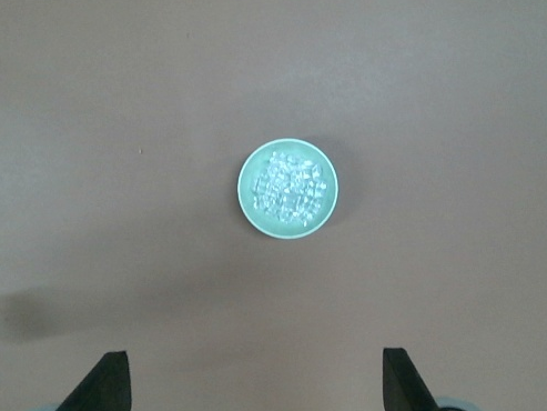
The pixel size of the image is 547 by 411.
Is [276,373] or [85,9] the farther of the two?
[276,373]

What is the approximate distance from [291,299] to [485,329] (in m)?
0.305

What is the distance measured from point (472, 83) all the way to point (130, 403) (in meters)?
0.601

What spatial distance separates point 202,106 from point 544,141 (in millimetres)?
496

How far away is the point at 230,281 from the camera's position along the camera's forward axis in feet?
2.136

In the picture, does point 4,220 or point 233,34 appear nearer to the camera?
point 233,34

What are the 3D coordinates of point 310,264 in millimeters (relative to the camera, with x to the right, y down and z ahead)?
(55, 89, 644)

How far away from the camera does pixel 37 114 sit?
2.033ft

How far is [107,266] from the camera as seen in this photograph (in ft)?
2.139

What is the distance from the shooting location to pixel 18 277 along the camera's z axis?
658 mm

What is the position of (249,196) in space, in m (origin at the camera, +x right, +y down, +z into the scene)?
(-0.034, -0.013, 0.604)

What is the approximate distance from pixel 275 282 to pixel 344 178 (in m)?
0.187

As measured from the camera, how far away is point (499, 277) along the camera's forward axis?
0.640 metres

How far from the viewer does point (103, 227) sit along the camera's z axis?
64.3 cm

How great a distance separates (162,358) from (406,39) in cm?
59.7

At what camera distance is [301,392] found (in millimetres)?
677

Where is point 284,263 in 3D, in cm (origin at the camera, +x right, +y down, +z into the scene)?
(1.7, 8.7, 64.5)

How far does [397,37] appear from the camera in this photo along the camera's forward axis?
59.0 cm

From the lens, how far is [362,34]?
591mm

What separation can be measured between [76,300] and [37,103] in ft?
0.970

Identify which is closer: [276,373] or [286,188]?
[286,188]
